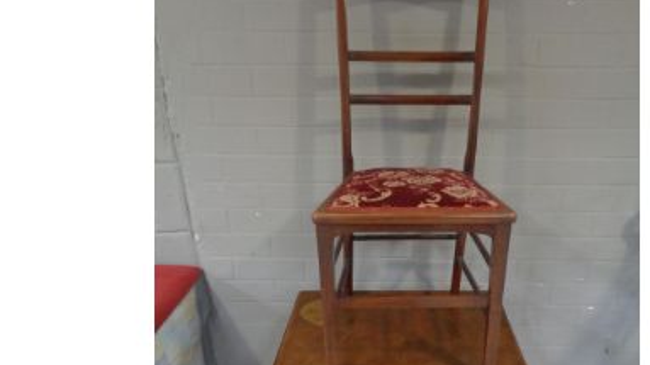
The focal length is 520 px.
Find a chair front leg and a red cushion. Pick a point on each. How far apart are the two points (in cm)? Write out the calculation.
Chair front leg: pixel (328, 299), depth ~ 105.3 cm
Red cushion: pixel (411, 189), depth ~ 111.1 cm
Offset in the image plane ~ 28.7 cm
Depth offset = 111.1 - 105.3 = 5.8 cm
Total distance = sqrt(offset in the image plane**2 + depth offset**2) = sqrt(28.7**2 + 5.8**2) = 29.3 cm
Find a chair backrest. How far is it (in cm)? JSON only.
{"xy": [411, 55], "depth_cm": 125.4}
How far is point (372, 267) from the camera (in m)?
1.58
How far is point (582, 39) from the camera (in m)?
1.35
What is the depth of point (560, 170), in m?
1.46
